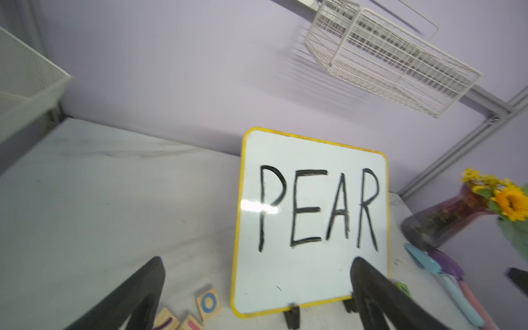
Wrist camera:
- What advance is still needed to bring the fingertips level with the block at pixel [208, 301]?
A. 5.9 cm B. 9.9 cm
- B.
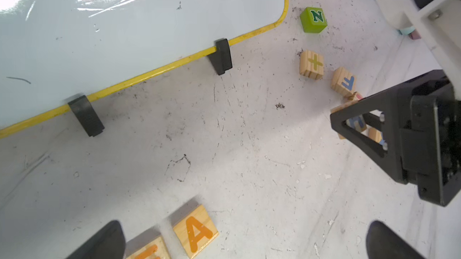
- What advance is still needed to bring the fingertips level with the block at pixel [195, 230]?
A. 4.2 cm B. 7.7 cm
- B.
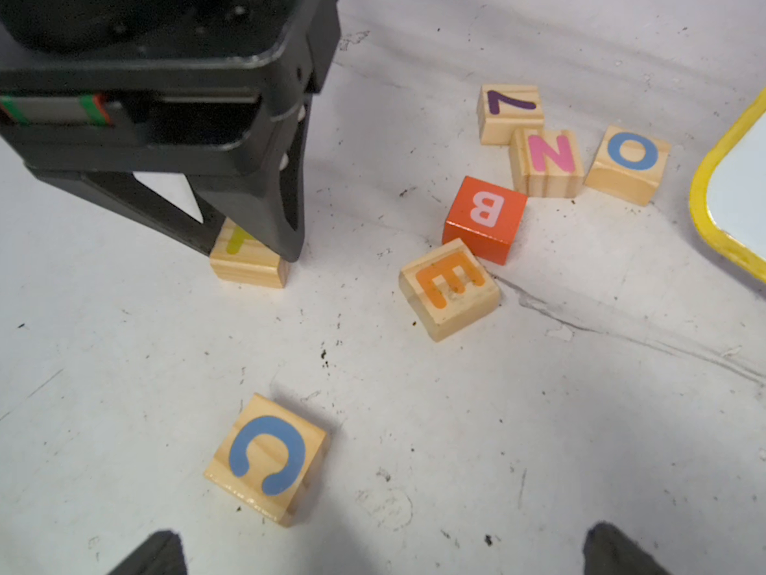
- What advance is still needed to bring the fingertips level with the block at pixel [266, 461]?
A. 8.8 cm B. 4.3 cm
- B.
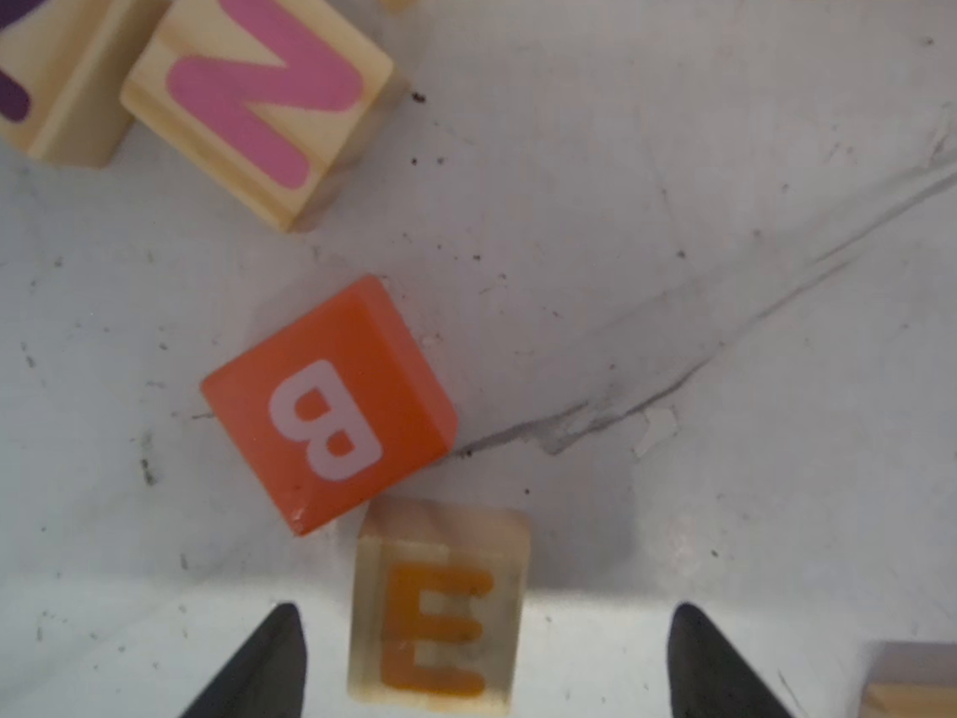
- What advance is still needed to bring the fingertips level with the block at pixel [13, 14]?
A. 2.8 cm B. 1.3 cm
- A.
